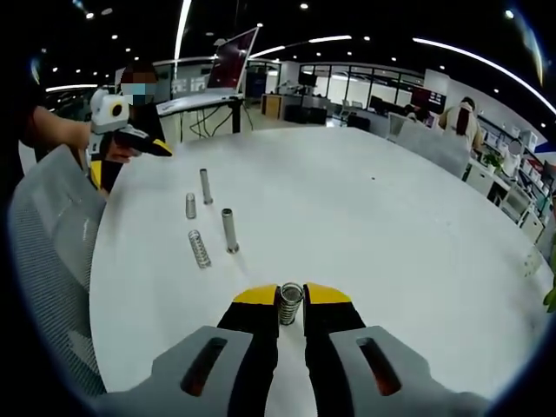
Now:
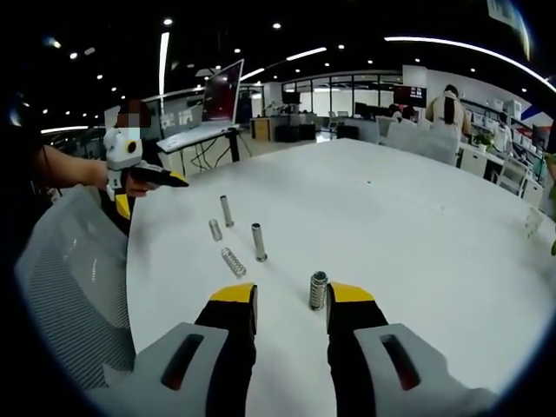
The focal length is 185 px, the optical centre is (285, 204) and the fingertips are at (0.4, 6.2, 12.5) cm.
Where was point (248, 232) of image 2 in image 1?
[220, 217]
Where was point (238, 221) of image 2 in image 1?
[218, 199]
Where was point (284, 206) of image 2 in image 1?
[274, 189]
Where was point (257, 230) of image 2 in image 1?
[228, 217]
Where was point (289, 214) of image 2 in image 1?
[277, 199]
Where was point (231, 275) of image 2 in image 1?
[195, 264]
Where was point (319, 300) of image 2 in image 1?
[289, 318]
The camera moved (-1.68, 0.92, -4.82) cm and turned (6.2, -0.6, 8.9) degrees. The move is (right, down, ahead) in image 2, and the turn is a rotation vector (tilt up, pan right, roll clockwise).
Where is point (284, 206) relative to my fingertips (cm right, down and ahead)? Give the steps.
Same point in image 1: (274, 189)
Lens distortion: small
Corrected for the turn = (274, 189) rotated by (-6.2, 0.6, -8.9) degrees = (275, 211)
Disparity in x = 275 − 284 = -9 px, too small to triangulate
Depth ≈ 38.7 cm
Right of the camera = (x − centre x) × depth ÷ focal length = (284 − 285) × 38.7 ÷ 185 = -0.2 cm
Down from the camera = (y − centre y) × depth ÷ focal length = (206 − 204) × 38.7 ÷ 185 = 0.4 cm
From the fingertips = (right, down, depth) − fingertips = (-0.2, 0.4, 38.7) − (0.4, 6.2, 12.5) = (-0.6, -5.8, 26.2) cm
Between the fingers? no
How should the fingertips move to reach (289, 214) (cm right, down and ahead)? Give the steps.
Same point in image 1: (277, 199)
Lens distortion: small
Corrected for the turn = (277, 199) rotated by (-6.2, 0.6, -8.9) degrees = (280, 220)
Disparity in x = 280 − 289 = -9 px, too small to triangulate
Depth ≈ 35.8 cm
Right of the camera = (x − centre x) × depth ÷ focal length = (289 − 285) × 35.8 ÷ 185 = 0.8 cm
Down from the camera = (y − centre y) × depth ÷ focal length = (214 − 204) × 35.8 ÷ 185 = 1.9 cm
From the fingertips = (right, down, depth) − fingertips = (0.8, 1.9, 35.8) − (0.4, 6.2, 12.5) = (0.4, -4.3, 23.3) cm
Between the fingers? no
